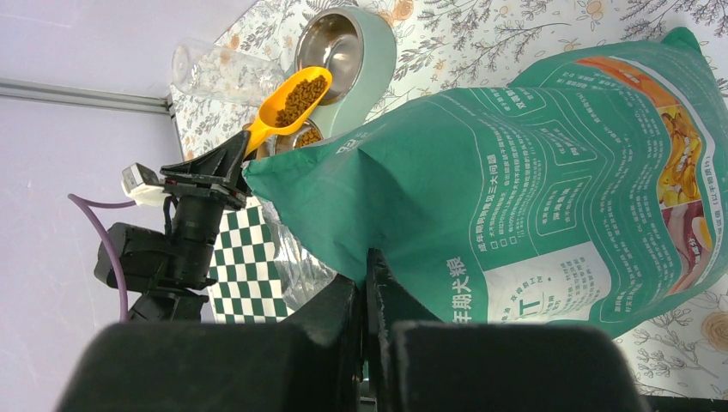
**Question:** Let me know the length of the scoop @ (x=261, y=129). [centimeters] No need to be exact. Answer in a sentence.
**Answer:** The physical length of the scoop @ (x=261, y=129) comes to roughly 16 cm.

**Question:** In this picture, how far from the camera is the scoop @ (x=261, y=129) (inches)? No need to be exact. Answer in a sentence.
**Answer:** The scoop @ (x=261, y=129) sits 20 in from the camera.

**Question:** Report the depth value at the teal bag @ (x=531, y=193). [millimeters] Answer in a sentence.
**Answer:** The teal bag @ (x=531, y=193) appears at a camera distance of 164 mm.

